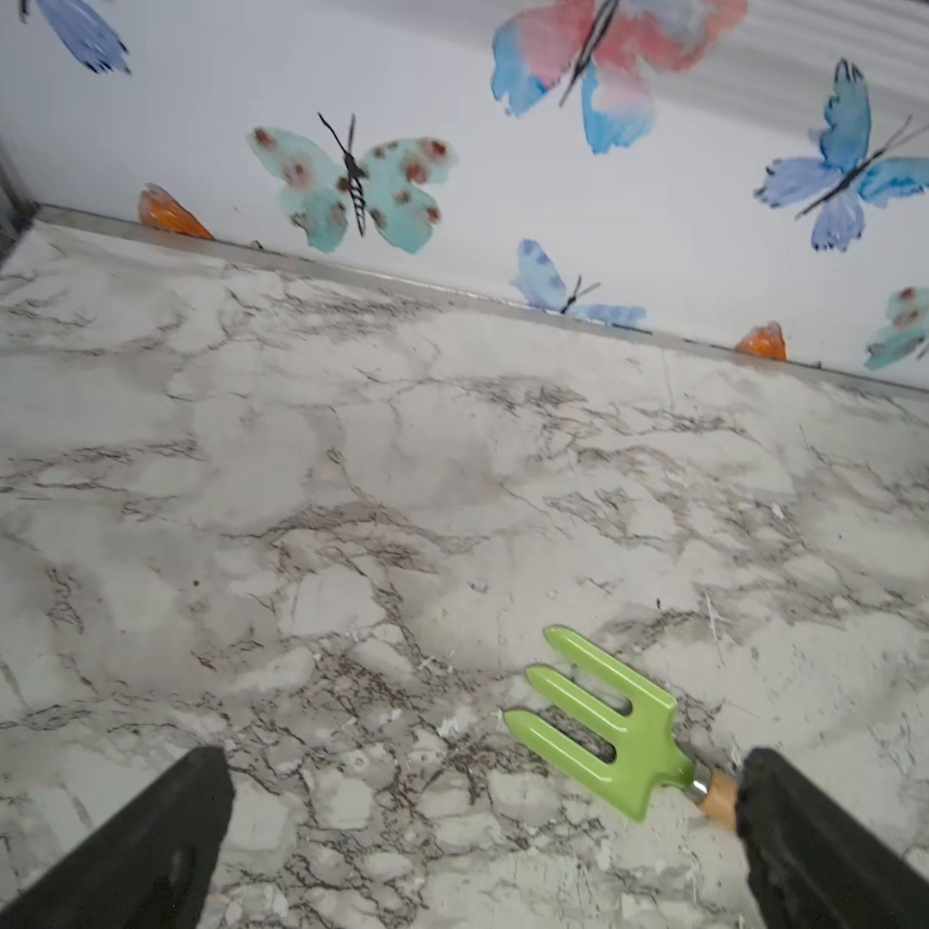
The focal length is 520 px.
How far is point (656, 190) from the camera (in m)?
0.39
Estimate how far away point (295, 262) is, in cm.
43.0
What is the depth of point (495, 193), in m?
0.40
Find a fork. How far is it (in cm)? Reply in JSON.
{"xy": [610, 731], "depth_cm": 29.8}
